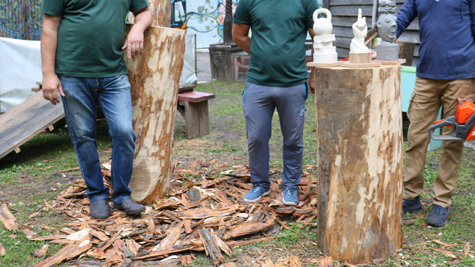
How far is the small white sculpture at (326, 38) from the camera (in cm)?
303.7
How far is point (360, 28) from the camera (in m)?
2.965
